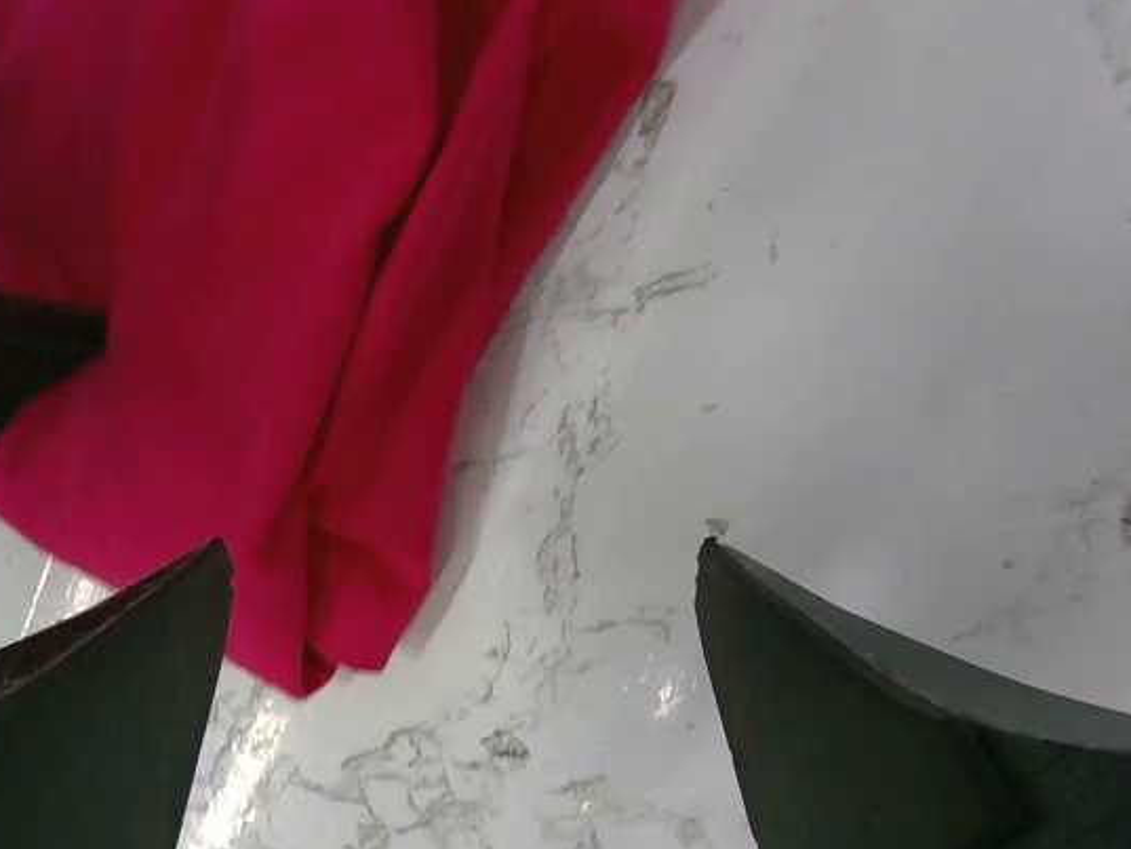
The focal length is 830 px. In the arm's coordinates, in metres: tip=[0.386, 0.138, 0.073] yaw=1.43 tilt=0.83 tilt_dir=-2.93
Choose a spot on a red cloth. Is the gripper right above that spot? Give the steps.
Red cloth: pixel (304, 161)
Where the gripper would land: (550, 513)
Offset right in the image ≈ -0.046 m
Offset up in the image ≈ 0.080 m
Image right, in the arm's axes = (cos(yaw), sin(yaw)) = (cos(1.43), sin(1.43)) = (0.140, 0.990)
Image up, in the arm's axes = (-sin(yaw), cos(yaw)) = (-0.990, 0.140)
Move = offset right × image right + offset up × image up = -0.046 × (0.140, 0.990) + 0.080 × (-0.990, 0.140) = (-0.086, -0.034) m
Target = tip + move = (0.386, 0.138) + (-0.086, -0.034) = (0.300, 0.104) m
Length of the move = √((-0.086)² + (-0.034)²) = 0.092 m
Lined up (within 0.02 m)? 0.092 ≥ 0.02, so no
